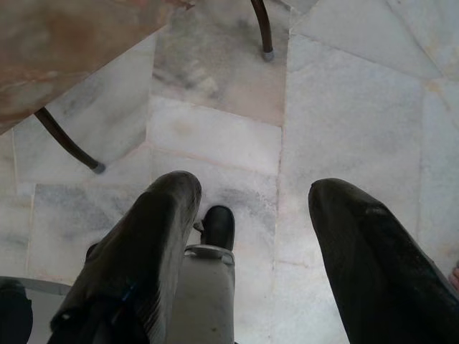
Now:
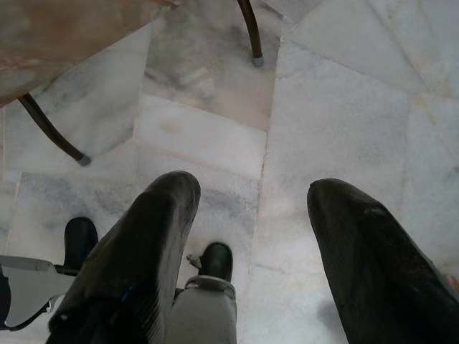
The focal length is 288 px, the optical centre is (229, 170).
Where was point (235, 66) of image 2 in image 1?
[245, 62]
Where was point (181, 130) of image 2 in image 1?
[194, 131]
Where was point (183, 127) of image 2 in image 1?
[197, 128]
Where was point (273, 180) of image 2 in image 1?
[291, 175]
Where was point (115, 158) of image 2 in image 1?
[129, 164]
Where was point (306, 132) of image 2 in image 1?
[321, 125]
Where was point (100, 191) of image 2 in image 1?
[117, 198]
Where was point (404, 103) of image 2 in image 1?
[417, 90]
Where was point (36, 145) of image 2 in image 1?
[48, 155]
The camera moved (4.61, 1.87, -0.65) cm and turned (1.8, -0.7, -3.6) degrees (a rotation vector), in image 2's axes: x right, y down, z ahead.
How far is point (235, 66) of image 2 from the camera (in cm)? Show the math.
Same point in image 1: (245, 62)
Lens distortion: small
Corrected for the turn = (245, 62) rotated by (-1.8, 0.7, 3.6) degrees = (255, 73)
Shift in x = 255 - 235 = 20 px
Pixels from centre = 255 - 229 = 26 px
Depth = (focal length × move right - pixels from centre × move ahead) / shift = (288 × 4.61 - 26 × (-0.65)) / 20 = (1327.68 - (-16.9)) / 20 = 1344.58 / 20 = 67.2 cm
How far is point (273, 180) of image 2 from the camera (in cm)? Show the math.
Same point in image 1: (291, 175)
Lens distortion: small
Corrected for the turn = (291, 175) rotated by (-1.8, 0.7, 3.6) degrees = (294, 188)
Shift in x = 294 - 273 = 21 px
Pixels from centre = 294 - 229 = 65 px
Depth = (focal length × move right - pixels from centre × move ahead) / shift = (288 × 4.61 - 65 × (-0.65)) / 21 = (1327.68 - (-42.25)) / 21 = 1369.93 / 21 = 65.2 cm
